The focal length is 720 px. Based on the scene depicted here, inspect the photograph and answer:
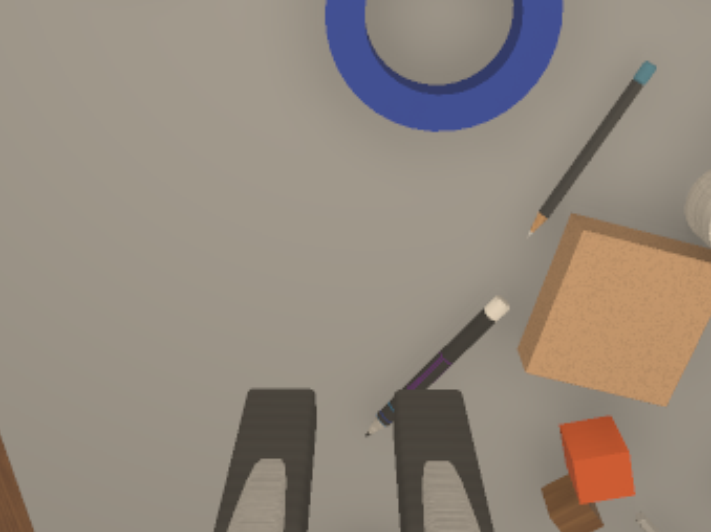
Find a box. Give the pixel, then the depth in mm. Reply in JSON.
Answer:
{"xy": [621, 311], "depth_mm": 399}

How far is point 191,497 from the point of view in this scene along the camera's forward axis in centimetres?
49.6

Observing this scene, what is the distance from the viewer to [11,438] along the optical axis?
47.7cm

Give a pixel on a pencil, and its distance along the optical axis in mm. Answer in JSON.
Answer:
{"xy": [594, 143], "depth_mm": 376}

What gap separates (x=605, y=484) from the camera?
0.44 meters

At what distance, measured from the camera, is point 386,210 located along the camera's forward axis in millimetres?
402

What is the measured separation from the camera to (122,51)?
0.36m

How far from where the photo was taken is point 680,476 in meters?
0.48

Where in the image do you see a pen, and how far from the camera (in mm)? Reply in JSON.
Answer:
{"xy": [447, 357], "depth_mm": 433}

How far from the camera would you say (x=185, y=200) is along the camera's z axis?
40.2 cm
